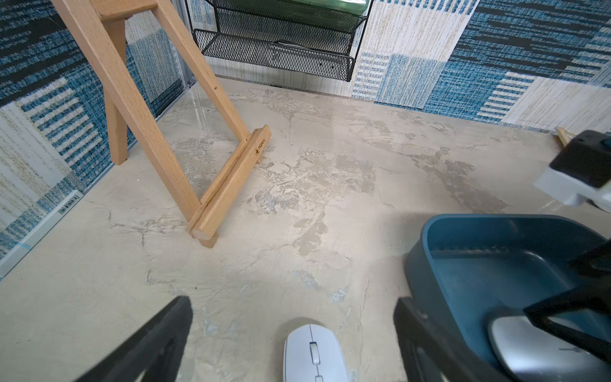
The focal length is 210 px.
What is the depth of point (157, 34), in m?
0.462
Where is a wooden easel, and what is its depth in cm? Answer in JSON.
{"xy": [94, 19], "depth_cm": 16.0}
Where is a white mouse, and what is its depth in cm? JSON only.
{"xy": [315, 362], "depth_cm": 18.2}
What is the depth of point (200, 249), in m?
0.260
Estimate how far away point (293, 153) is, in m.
0.390
